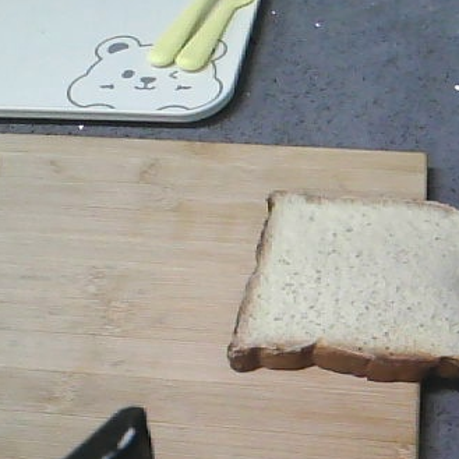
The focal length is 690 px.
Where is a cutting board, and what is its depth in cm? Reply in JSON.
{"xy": [60, 299], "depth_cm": 36.9}
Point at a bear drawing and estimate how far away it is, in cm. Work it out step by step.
Position in the image: (120, 81)
Endpoints: (87, 70), (219, 79)
Span in pixels = sqrt((219 - 87)**2 + (79 - 70)**2) = 132 px
Actual span ~ 10.4 cm
Depth = focal length * actual span / span in pixels = 690 * 10.4 / 132 = 54.4 cm
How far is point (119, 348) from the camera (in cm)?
34.6
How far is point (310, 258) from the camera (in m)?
0.36
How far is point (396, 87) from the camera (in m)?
0.51
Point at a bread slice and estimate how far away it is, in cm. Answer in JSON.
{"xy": [387, 290], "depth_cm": 34.1}
